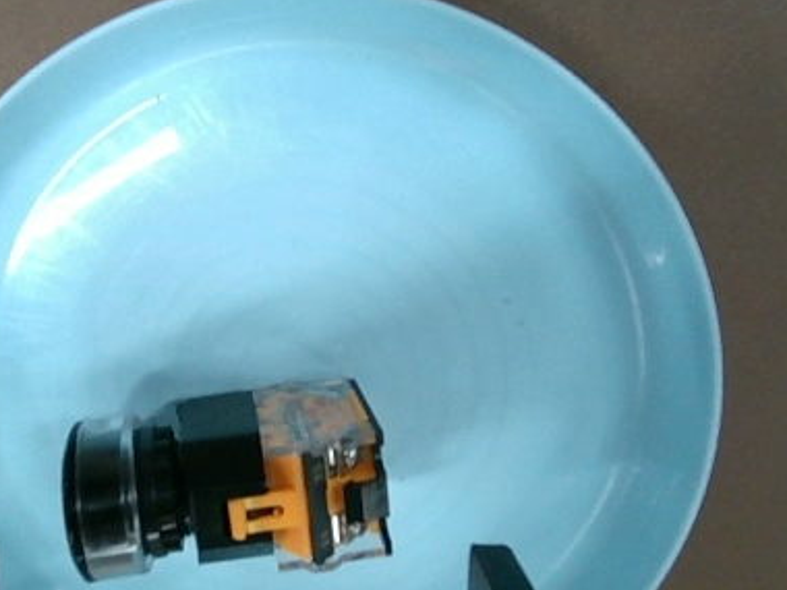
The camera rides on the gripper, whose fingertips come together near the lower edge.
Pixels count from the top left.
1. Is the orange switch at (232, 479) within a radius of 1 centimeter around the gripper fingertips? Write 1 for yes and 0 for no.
0
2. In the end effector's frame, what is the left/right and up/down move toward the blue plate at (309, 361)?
1.7 centimeters right, then 4.1 centimeters up
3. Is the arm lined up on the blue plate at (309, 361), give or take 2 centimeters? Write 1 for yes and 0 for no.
0
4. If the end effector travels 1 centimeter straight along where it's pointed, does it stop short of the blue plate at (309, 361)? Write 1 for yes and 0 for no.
1
